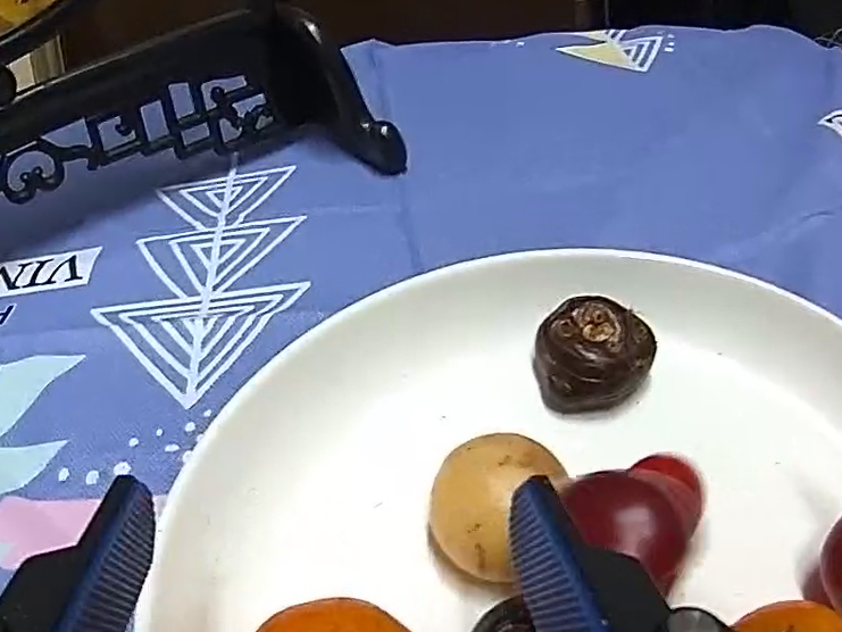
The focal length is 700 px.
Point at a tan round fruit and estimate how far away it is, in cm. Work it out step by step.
Location: (482, 473)
Edges: (454, 564), (523, 436)
Size in pixels = sqrt((523 - 454)**2 + (564 - 436)**2) = 145 px
True size ~ 4.0 cm
Depth = focal length * true size / size in pixels = 700 * 4.0 / 145 = 19.3 cm
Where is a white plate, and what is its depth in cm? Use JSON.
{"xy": [298, 499], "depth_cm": 21.1}
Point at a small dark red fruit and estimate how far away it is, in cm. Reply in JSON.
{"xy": [626, 514], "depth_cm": 14.8}
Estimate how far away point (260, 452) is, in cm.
21.2
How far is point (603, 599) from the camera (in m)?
0.081
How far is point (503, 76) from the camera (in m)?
0.476
